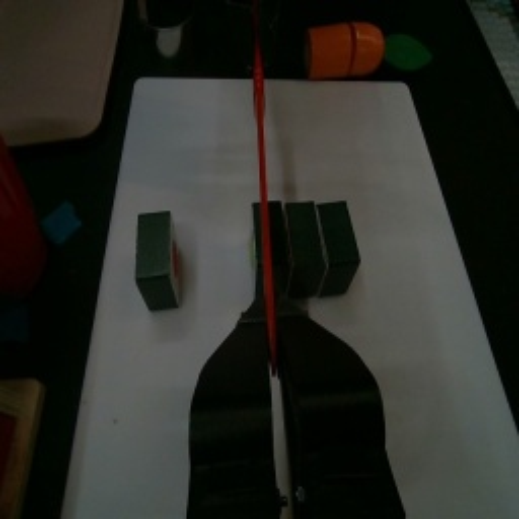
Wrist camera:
Q1. What's the overall length of the orange toy?
A1. 7.8 centimetres

